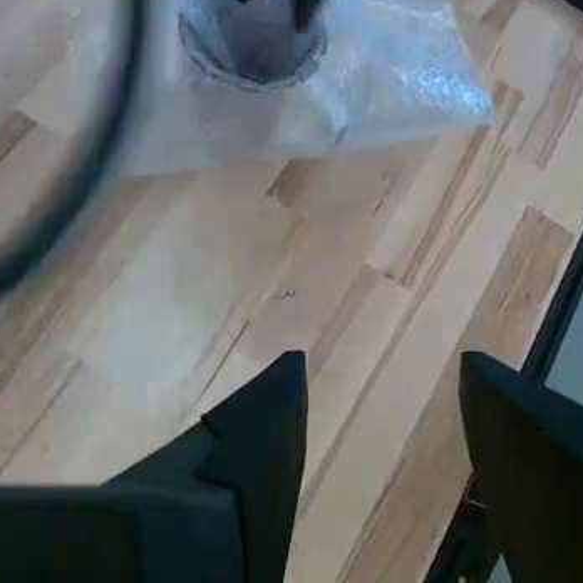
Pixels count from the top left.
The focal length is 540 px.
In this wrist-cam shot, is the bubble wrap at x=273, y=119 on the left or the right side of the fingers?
Left

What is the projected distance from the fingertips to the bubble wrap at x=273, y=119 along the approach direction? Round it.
13 inches

